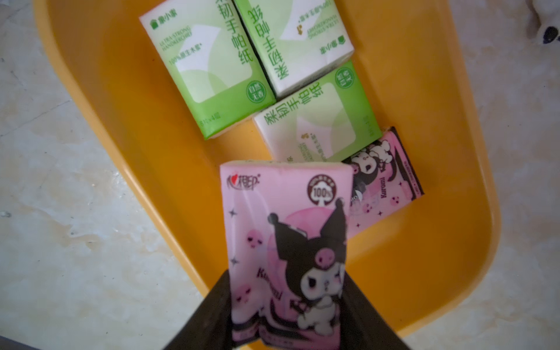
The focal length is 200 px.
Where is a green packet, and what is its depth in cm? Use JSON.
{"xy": [197, 34], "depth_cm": 11.4}
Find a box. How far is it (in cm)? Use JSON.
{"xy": [298, 34], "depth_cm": 11.8}
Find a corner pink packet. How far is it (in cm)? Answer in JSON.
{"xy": [286, 203], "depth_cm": 7.2}
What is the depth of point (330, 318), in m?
0.073
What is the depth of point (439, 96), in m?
0.108
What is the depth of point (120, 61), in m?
0.104
